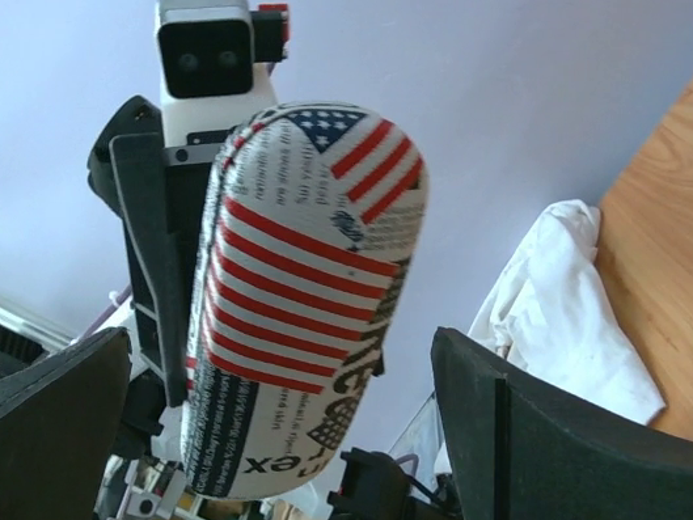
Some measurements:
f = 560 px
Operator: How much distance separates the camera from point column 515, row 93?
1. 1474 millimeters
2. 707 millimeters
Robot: 2
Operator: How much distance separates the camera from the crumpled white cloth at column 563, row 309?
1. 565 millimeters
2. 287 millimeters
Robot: 1
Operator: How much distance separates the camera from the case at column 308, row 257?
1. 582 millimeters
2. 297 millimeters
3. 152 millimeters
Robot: 3
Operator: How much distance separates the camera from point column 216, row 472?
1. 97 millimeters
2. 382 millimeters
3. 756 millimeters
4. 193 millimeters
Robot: 4
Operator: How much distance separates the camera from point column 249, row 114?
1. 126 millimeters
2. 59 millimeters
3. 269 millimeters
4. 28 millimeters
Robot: 3
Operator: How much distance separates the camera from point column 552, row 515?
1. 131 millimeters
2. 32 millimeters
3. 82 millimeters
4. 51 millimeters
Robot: 3
